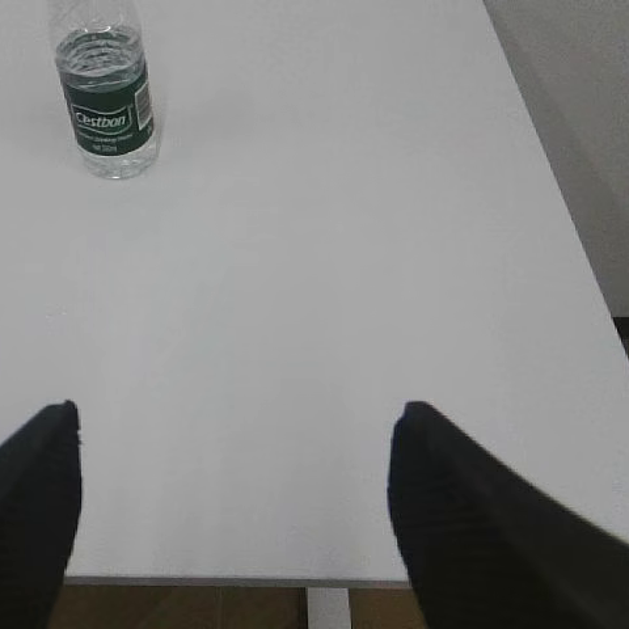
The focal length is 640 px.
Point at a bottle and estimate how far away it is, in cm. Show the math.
Location: (105, 98)
Opposite edges: (64, 94), (149, 77)
Size in pixels = sqrt((149 - 64)^2 + (94 - 77)^2) = 87 px
Actual size: about 5.6 cm
Depth = focal length * actual size / size in pixels = 640 * 5.6 / 87 = 41.2 cm
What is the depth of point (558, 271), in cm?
40.9
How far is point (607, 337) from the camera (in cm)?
38.0
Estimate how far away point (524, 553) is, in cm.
7.3
